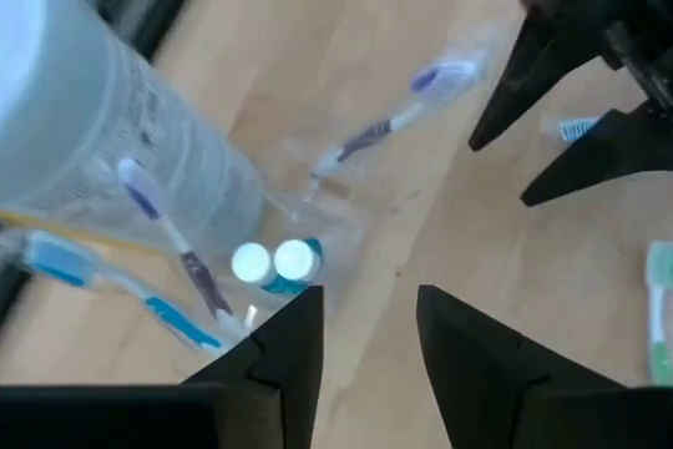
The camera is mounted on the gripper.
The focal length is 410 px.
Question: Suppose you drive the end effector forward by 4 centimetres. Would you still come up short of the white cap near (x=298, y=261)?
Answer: Yes.

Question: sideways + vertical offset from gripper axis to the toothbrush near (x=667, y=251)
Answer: Move 21 centimetres to the right and 5 centimetres down.

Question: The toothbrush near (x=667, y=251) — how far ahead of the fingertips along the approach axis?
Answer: Approximately 14 centimetres.

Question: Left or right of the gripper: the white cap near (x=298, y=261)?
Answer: Looks like left.

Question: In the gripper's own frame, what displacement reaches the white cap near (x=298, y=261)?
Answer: The TCP reaches the white cap near (x=298, y=261) after a tool-frame translation of 3 centimetres to the left, 4 centimetres down and 11 centimetres forward.

